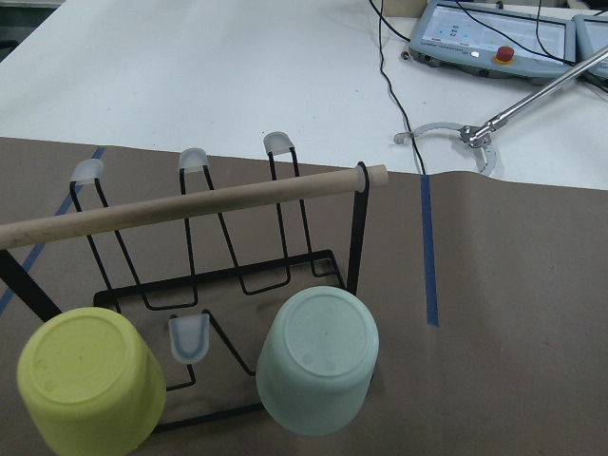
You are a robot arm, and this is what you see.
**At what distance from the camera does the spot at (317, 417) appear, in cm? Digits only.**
24.7

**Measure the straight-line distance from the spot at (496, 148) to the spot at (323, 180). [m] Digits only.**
0.536

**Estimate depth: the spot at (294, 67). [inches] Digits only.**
33.9

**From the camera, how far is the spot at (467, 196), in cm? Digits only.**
49.8

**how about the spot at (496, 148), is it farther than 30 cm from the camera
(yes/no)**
Yes.

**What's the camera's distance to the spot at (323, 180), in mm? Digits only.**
268

